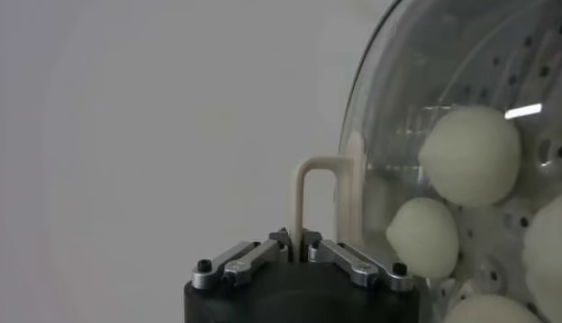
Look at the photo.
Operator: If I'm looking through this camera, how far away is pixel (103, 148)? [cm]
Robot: 49.1 centimetres
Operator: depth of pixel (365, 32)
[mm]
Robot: 529 millimetres
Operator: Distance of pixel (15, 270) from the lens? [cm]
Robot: 47.9 centimetres
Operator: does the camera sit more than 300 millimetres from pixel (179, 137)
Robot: Yes
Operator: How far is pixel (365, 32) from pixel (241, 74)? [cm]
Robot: 23.4 centimetres
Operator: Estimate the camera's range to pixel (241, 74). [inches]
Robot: 20.2 inches
